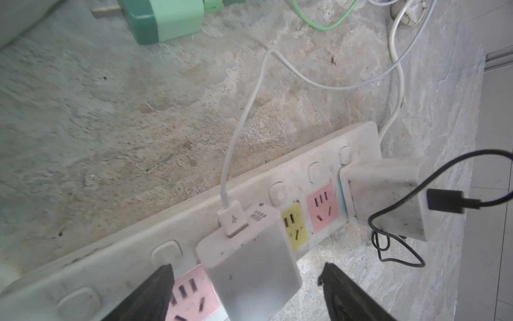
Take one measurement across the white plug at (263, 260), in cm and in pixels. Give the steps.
Real size: about 4.5 cm
Edge pixels: (214, 286), (291, 247)
Apparent size = sqrt((291 - 214)^2 + (286 - 247)^2) = 86 px
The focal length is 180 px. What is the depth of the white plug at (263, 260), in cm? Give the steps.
Depth = focal length * real size / apparent size = 180 * 4.5 / 86 = 9.4 cm
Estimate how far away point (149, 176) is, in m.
0.12
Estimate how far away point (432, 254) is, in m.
0.33
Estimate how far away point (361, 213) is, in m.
0.16
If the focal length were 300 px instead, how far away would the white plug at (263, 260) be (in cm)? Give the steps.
Depth = focal length * real size / apparent size = 300 * 4.5 / 86 = 15.7 cm
